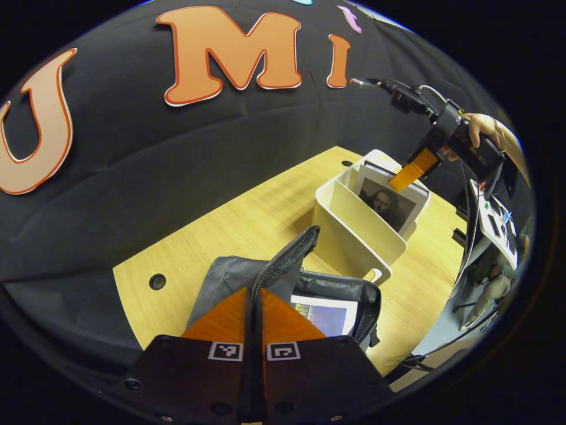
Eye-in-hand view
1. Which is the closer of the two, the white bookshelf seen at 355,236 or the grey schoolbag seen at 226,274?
the white bookshelf
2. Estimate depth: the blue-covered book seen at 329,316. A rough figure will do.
30 cm
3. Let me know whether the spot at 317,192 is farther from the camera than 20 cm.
yes
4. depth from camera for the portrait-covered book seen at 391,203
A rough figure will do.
36 cm
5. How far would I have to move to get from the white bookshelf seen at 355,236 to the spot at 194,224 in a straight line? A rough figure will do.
46 cm
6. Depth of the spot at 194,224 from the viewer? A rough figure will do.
54 cm
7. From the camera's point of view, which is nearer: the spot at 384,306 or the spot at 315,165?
the spot at 384,306
